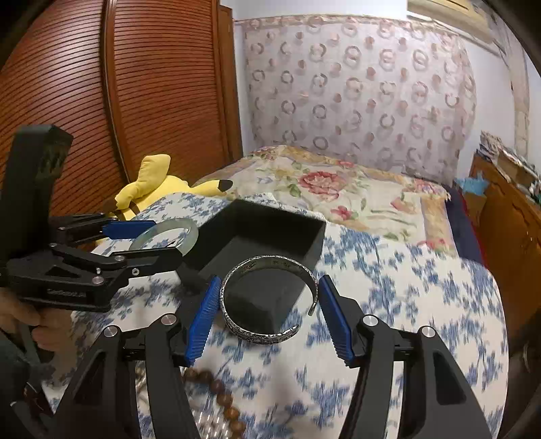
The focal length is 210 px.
Could you tell me how far apart the surface at 240,205 and the surface at 369,77 really are in cm?
188.9 centimetres.

Could you tell me how far apart the surface at 272,190 and the surface at 261,217 really are in cm?
73.9 centimetres.

Could you tell me how far apart the surface at 350,62 and the surface at 413,277 really are in cm?
195.1 centimetres.

Ranking the surface at 272,190 and the surface at 111,117 by distance from the camera, which comes out farther?
The surface at 272,190.

